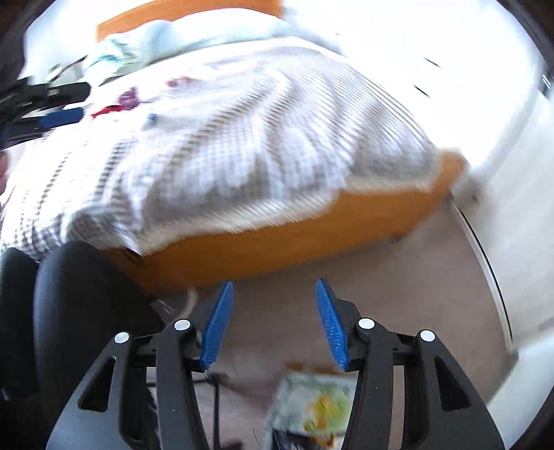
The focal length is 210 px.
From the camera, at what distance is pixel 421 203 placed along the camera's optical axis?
0.495 m

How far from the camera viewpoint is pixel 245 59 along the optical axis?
63.3 cm

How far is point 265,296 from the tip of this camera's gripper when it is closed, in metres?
0.522

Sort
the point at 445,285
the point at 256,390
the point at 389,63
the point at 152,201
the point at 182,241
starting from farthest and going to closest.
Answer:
1. the point at 389,63
2. the point at 445,285
3. the point at 256,390
4. the point at 182,241
5. the point at 152,201

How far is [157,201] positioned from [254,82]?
415mm

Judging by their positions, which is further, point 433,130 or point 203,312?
point 433,130

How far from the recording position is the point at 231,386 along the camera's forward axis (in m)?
0.470

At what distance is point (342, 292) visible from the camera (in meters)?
0.635

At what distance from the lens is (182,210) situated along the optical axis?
0.284 metres

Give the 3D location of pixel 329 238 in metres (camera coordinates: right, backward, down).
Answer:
(0.130, -0.505, 0.021)

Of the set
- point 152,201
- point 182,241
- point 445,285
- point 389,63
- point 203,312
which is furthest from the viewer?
point 389,63

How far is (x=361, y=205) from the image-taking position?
40.5 centimetres

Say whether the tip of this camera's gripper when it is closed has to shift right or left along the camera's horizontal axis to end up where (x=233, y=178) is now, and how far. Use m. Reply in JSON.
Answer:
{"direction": "left", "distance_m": 0.057}

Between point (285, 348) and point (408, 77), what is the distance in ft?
4.816

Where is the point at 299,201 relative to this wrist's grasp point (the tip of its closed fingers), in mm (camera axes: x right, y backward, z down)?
(34, -174, -77)

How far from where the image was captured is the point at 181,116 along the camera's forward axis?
0.357 m

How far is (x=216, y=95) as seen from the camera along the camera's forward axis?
41.9cm

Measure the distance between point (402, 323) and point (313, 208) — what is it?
1.848 ft

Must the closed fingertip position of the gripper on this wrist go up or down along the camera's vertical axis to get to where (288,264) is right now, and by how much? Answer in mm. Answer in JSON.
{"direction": "down", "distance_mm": 64}

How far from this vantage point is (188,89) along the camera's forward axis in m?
0.455

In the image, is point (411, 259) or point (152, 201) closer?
point (152, 201)

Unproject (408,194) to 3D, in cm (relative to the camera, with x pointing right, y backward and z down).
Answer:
(31.0, -42.2, -8.1)

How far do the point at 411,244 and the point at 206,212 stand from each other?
78.7 centimetres

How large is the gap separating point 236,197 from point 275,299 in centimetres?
41.7

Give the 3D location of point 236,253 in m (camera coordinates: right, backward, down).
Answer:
(-0.081, -0.440, 0.049)

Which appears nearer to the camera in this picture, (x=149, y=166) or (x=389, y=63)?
(x=149, y=166)

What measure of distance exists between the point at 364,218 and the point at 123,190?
1.578ft
